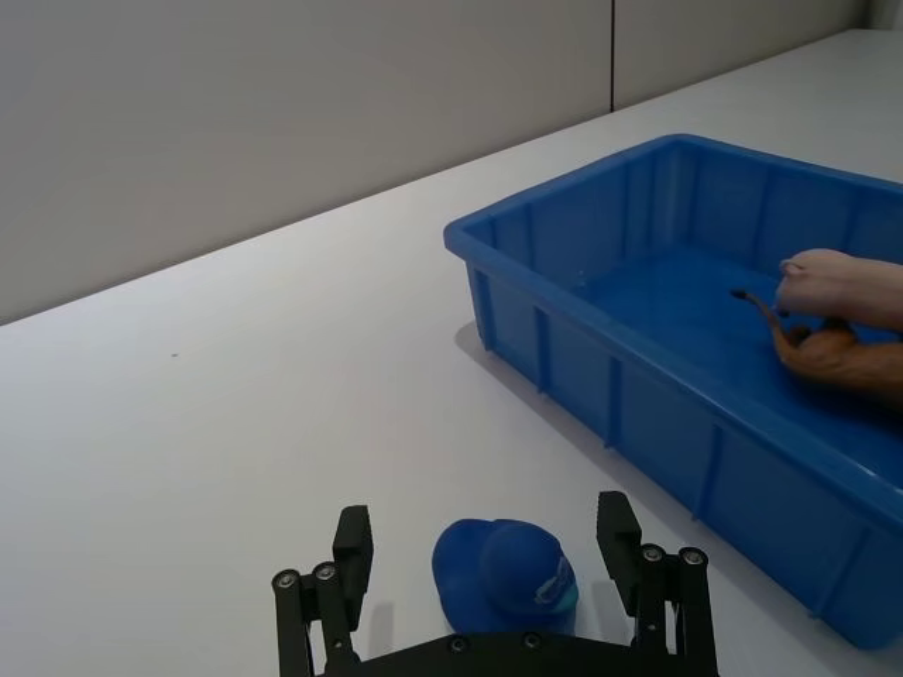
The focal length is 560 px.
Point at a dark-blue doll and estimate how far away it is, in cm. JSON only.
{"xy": [504, 573], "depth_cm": 17.2}
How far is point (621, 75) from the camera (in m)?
0.61
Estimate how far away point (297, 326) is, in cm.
34.8
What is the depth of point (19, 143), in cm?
37.2
